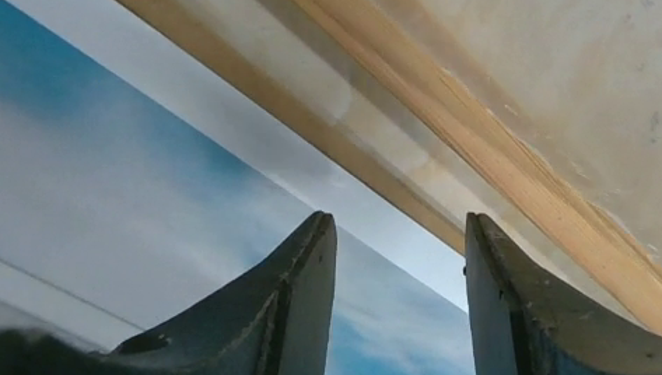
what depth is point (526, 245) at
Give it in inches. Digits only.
7.6
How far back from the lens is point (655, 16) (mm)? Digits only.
157
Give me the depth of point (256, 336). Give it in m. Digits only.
0.077
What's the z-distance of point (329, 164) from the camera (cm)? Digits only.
16.7
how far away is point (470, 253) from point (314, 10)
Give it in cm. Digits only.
7.0
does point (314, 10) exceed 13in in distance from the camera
No.
